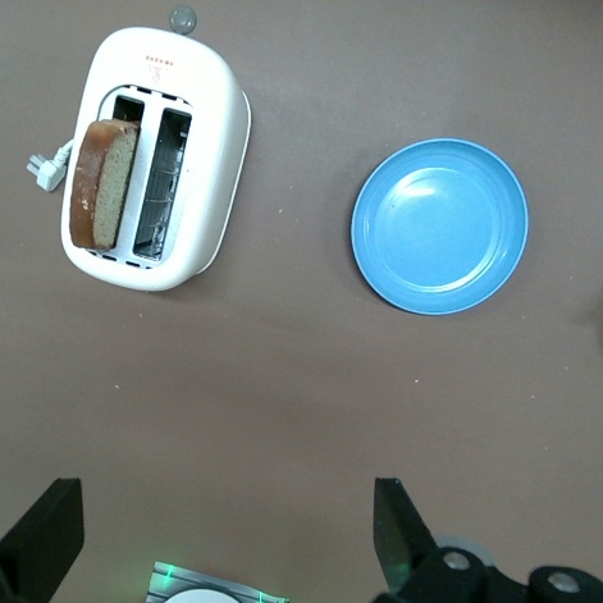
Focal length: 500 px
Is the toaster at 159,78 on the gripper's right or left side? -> left
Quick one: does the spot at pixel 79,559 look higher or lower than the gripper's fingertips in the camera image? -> lower
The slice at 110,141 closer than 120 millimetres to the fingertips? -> no
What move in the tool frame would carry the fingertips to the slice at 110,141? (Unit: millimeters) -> left 102 millimetres, up 162 millimetres, forward 217 millimetres
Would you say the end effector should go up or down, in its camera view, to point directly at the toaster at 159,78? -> up
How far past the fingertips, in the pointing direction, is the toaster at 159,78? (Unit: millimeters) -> 263 millimetres
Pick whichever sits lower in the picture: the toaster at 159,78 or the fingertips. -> the fingertips
